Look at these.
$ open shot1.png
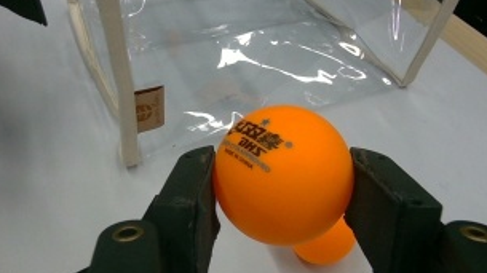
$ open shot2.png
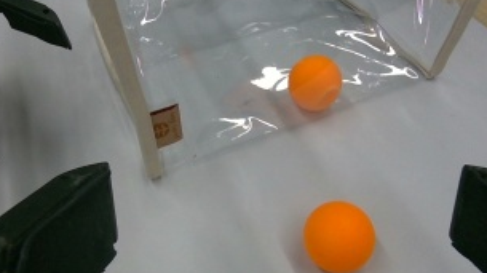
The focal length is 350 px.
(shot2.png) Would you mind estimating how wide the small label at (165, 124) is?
0.7 in
